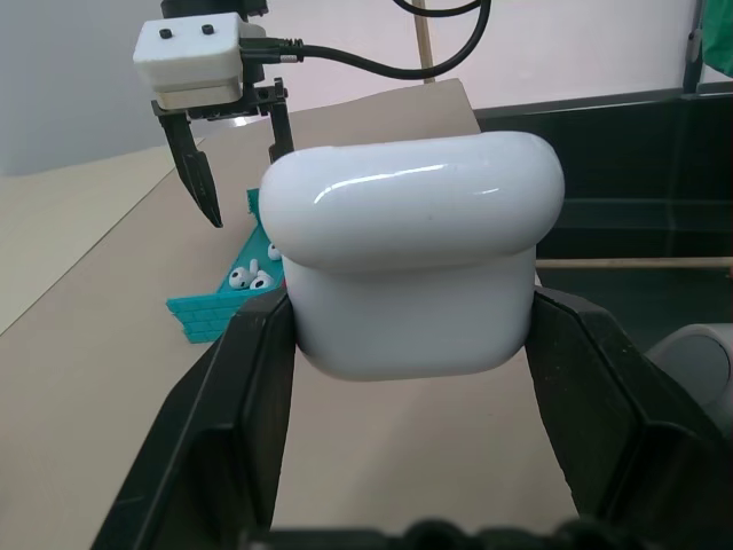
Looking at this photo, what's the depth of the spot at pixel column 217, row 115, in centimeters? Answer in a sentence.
Along the camera's viewing axis, the spot at pixel column 217, row 115 is 23.9 cm out.
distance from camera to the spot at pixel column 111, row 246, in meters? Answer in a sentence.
The z-distance from the camera to the spot at pixel column 111, row 246 is 0.416 m.
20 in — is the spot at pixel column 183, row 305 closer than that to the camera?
yes
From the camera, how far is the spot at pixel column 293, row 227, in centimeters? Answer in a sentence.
Relative to the camera, the spot at pixel column 293, row 227 sits at a depth of 7.2 cm.
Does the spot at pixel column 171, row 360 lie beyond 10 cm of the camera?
yes
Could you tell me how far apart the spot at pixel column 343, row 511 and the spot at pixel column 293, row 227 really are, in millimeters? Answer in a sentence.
The spot at pixel column 293, row 227 lies at a distance from the spot at pixel column 343, row 511 of about 129 mm.
